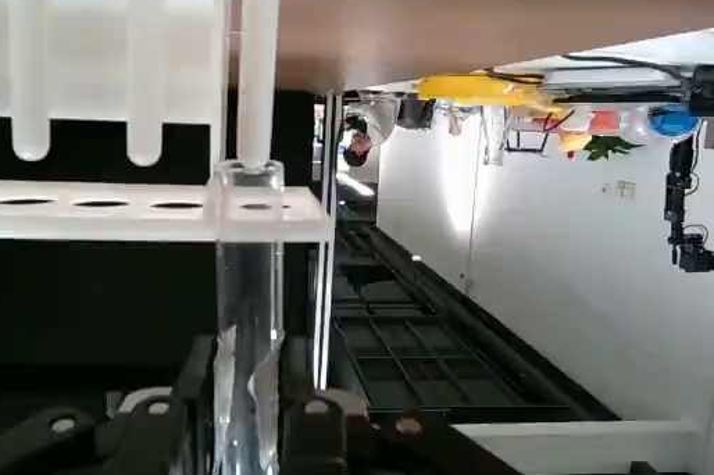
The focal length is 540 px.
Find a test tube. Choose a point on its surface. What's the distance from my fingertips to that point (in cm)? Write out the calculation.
Where the fingertips would meet: pixel (254, 365), depth ≈ 15.6 cm
Test tube: pixel (247, 193), depth ≈ 13.4 cm
Forward = object depth - fingertip depth = 13.4 - 15.6 = -2.2 cm
Right of the fingertips ≈ 0.0 cm
Down from the fingertips ≈ -5.0 cm
Total distance = √(forward² + right² + down²) = √((-2.2)² + 0.0² + (-5.0)²) = 5.5 cm
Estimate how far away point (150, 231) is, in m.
0.154
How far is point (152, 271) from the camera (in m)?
1.399
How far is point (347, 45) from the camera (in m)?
0.457
